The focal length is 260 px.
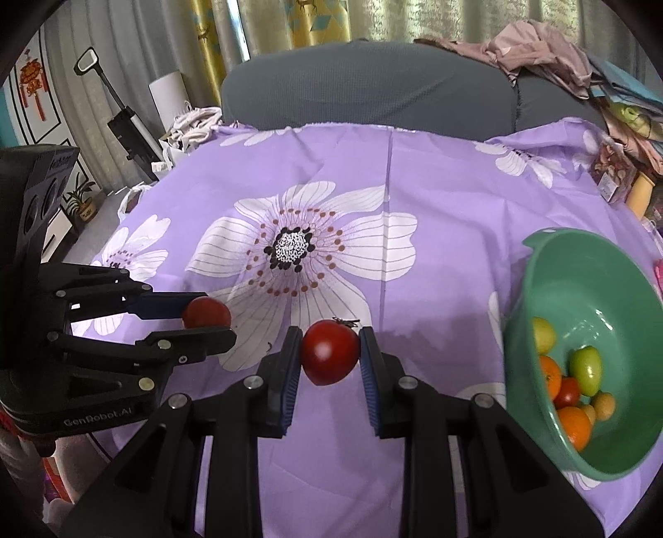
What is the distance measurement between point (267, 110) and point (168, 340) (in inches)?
24.77

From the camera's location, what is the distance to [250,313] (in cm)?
22.1

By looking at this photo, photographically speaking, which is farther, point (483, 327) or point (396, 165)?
point (396, 165)

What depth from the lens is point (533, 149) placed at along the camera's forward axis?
0.366m

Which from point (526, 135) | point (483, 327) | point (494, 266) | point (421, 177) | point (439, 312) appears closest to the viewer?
point (483, 327)

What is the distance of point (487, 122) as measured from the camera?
406 millimetres

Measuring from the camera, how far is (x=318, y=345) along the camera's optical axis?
10.6 cm

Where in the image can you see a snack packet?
(613, 178)

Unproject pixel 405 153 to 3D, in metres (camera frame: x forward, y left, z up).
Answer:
(0.370, -0.118, 0.190)

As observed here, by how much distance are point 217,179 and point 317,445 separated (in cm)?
41.2

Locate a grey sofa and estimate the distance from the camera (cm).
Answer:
[364,87], 45.2 cm

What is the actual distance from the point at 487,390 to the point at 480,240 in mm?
137

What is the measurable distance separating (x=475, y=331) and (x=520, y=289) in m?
0.092

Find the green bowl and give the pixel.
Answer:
[580, 290]

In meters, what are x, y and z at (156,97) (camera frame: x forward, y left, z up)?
(0.731, 0.785, 0.777)

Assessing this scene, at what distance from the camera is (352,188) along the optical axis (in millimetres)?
300

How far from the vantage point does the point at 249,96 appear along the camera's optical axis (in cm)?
53.4

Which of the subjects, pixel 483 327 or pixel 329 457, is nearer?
pixel 329 457

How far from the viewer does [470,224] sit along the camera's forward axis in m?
0.250

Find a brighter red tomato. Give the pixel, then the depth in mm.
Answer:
[330, 358], 104 mm

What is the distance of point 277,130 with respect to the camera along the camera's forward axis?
511 mm
